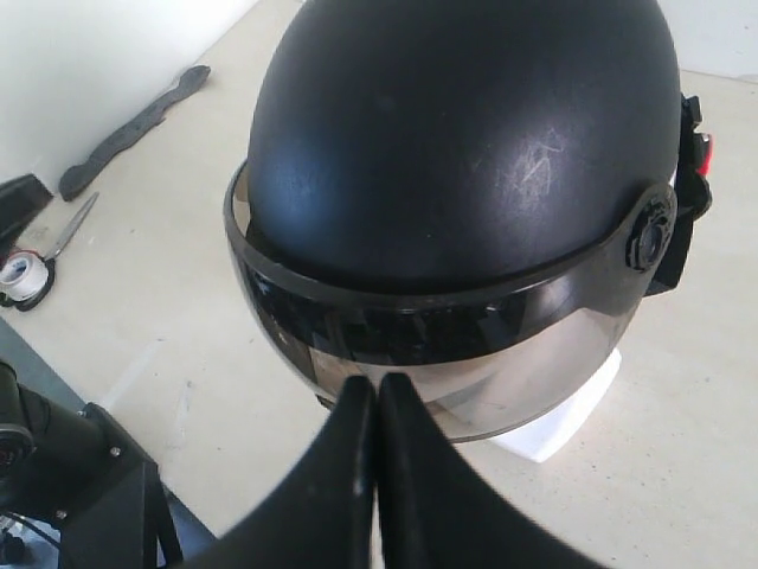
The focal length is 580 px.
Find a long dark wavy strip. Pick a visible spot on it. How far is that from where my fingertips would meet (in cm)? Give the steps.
Where the fingertips would meet: at (375, 416), depth ≈ 12.0 cm
Long dark wavy strip: at (132, 119), depth ≈ 94.4 cm
Ahead = object depth − fingertip depth = 94.4 − 12.0 = 82.4 cm
Right of the fingertips ≈ -39.4 cm
Down from the fingertips ≈ -26.0 cm
Distance = √(ahead² + right² + down²) = √(82.4² + (-39.4)² + (-26.0)²) = 95.0 cm
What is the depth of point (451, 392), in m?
0.25
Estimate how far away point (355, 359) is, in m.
0.24
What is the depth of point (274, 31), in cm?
97.6
